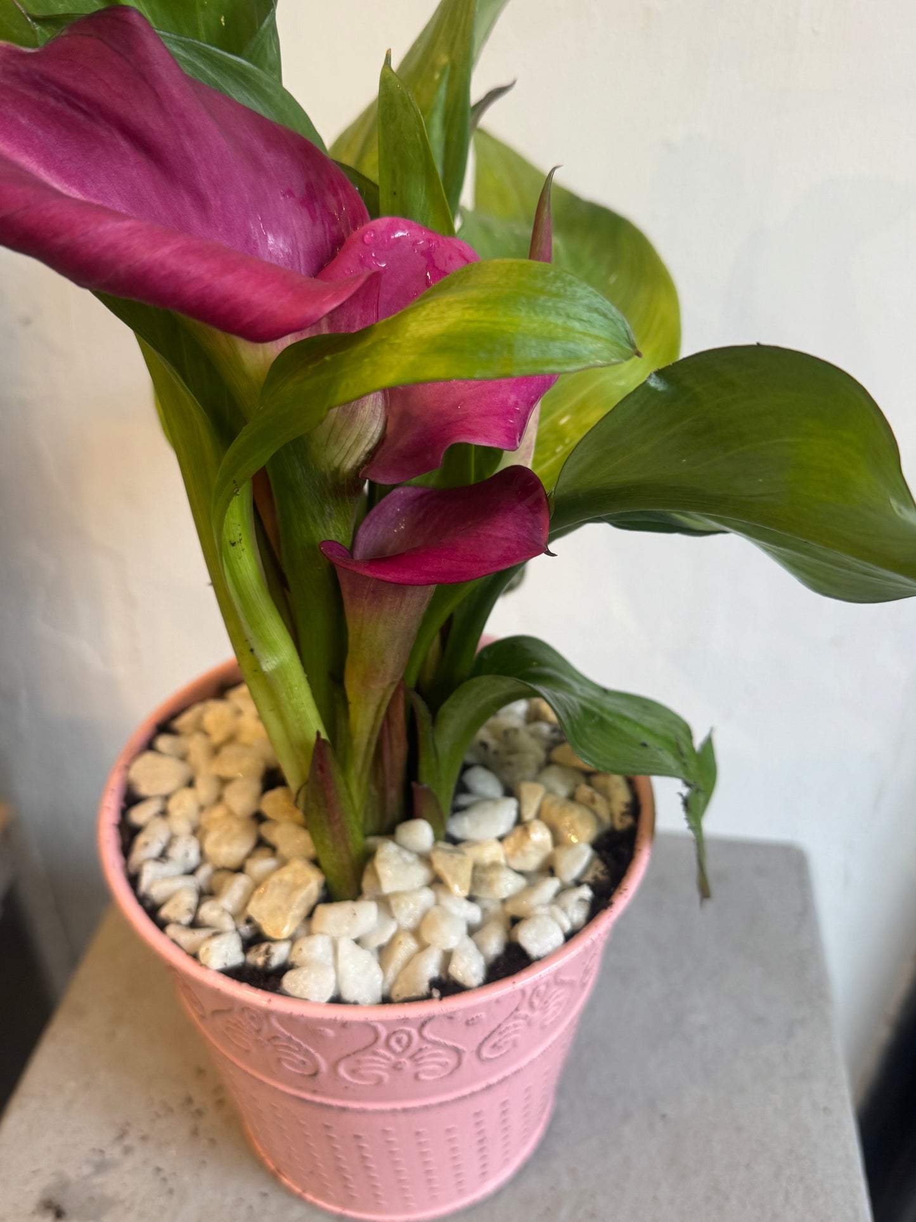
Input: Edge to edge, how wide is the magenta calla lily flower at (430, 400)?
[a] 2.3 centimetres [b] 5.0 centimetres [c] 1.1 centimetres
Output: b
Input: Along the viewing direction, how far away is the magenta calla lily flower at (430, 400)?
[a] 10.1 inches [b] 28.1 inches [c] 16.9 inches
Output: a
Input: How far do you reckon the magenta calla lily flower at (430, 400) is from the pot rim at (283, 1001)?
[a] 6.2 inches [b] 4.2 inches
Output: a
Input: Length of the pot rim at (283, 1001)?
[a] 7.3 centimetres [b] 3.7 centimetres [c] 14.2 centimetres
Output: c
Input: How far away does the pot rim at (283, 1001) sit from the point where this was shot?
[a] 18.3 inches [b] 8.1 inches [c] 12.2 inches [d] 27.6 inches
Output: c
